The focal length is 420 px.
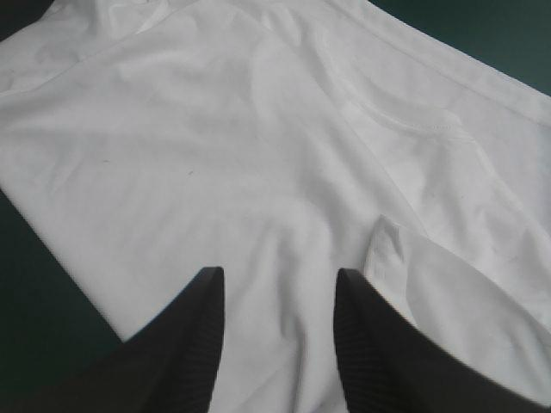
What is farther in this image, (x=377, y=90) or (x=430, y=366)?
(x=377, y=90)

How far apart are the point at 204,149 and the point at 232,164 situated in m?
0.029

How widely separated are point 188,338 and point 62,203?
31.3 cm

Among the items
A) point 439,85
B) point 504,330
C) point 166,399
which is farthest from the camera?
point 439,85

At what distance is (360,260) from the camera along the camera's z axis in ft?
0.992

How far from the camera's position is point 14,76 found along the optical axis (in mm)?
410

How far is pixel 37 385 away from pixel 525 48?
460 mm

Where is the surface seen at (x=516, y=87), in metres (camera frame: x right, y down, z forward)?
(0.196, -0.080, 0.347)

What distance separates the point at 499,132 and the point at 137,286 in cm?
30.2

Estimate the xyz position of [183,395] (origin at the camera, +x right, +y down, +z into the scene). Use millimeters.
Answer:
(-16, 37, 76)

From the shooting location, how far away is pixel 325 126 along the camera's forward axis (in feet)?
1.142

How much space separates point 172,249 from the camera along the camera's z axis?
12.90 inches

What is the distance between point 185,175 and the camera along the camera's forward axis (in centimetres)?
35.0

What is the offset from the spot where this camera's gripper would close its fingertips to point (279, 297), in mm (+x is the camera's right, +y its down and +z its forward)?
(2, 47, 181)

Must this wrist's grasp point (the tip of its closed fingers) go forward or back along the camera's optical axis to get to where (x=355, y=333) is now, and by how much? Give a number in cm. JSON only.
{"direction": "back", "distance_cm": 2.7}

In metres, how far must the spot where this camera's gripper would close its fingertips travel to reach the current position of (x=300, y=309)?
0.181

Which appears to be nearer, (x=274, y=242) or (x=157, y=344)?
(x=157, y=344)

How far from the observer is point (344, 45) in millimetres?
384

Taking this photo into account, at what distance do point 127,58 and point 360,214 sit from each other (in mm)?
261

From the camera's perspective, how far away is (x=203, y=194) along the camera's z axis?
0.342 metres

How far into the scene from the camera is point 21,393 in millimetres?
302

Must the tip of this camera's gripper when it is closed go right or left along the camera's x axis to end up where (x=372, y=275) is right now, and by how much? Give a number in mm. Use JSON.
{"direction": "right", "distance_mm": 65}

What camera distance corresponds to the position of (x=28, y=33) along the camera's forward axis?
43.1 cm

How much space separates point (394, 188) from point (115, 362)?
0.881ft

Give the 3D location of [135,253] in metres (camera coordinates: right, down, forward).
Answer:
(-0.107, 0.052, 0.330)

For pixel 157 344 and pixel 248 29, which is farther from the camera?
pixel 248 29

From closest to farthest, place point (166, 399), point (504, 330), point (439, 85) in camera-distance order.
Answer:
point (166, 399) → point (504, 330) → point (439, 85)
